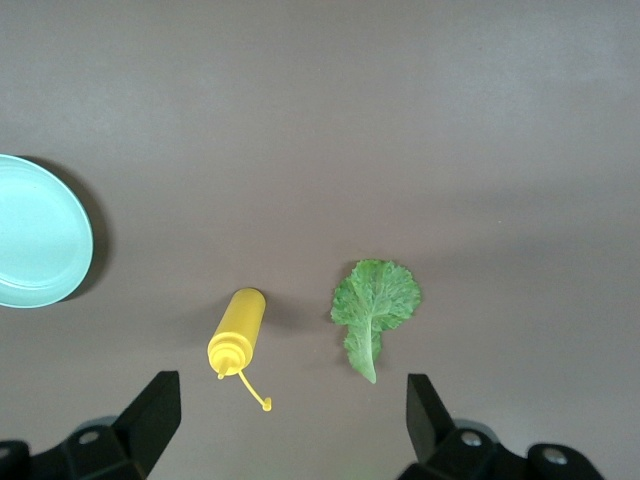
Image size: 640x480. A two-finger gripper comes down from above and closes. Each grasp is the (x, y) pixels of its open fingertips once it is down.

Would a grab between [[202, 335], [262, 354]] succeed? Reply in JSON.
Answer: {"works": true}

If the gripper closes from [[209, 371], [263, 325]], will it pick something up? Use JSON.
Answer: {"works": true}

